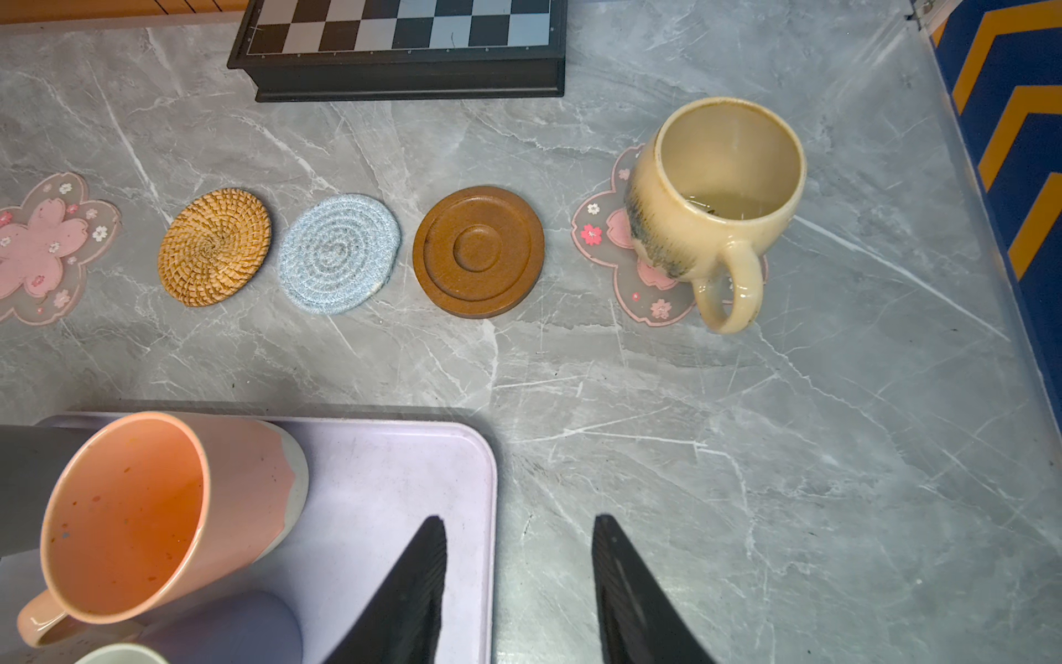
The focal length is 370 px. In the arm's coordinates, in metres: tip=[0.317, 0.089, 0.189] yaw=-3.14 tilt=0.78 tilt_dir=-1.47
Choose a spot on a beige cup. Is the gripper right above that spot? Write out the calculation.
Beige cup: at (720, 169)
Spot straight below the gripper: (540, 478)
Gap right in the image ≈ 0.139 m
Gap up in the image ≈ 0.202 m
Image right, in the arm's axes = (cos(yaw), sin(yaw)) = (cos(-3.14), sin(-3.14)) = (-1.000, -0.002)
Image up, in the arm's axes = (-sin(yaw), cos(yaw)) = (0.002, -1.000)
Move = gap right × image right + gap up × image up = 0.139 × (-1.000, -0.002) + 0.202 × (0.002, -1.000) = (-0.139, -0.202) m
Target = tip + move = (0.317, 0.089) + (-0.139, -0.202) = (0.178, -0.113) m
Length of the move = √((-0.139)² + (-0.202)²) = 0.245 m
Lined up (within 0.02 m)? 0.245 ≥ 0.02, so no
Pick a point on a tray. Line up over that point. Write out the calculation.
Tray: at (392, 473)
Spot straight below the gripper: (540, 478)
Gap right in the image ≈ -0.106 m
Gap up in the image ≈ 0.003 m
Image right, in the arm's axes = (cos(yaw), sin(yaw)) = (cos(-3.14), sin(-3.14)) = (-1.000, -0.002)
Image up, in the arm's axes = (-sin(yaw), cos(yaw)) = (0.002, -1.000)
Move = gap right × image right + gap up × image up = -0.106 × (-1.000, -0.002) + 0.003 × (0.002, -1.000) = (0.106, -0.003) m
Target = tip + move = (0.317, 0.089) + (0.106, -0.003) = (0.423, 0.086) m
Length of the move = √(0.106² + (-0.003)²) = 0.106 m
Lined up before the move (within 0.02 m)? 0.106 ≥ 0.02, so no
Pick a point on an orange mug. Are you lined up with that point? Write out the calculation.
Orange mug: at (178, 496)
Spot straight below the gripper: (540, 478)
Gap right in the image ≈ -0.239 m
Gap up in the image ≈ -0.009 m
Image right, in the arm's axes = (cos(yaw), sin(yaw)) = (cos(-3.14), sin(-3.14)) = (-1.000, -0.002)
Image up, in the arm's axes = (-sin(yaw), cos(yaw)) = (0.002, -1.000)
Move = gap right × image right + gap up × image up = -0.239 × (-1.000, -0.002) + (-0.009) × (0.002, -1.000) = (0.239, 0.009) m
Target = tip + move = (0.317, 0.089) + (0.239, 0.009) = (0.556, 0.098) m
Length of the move = √(0.239² + 0.009²) = 0.239 m
Lined up (within 0.02 m)? 0.239 ≥ 0.02, so no
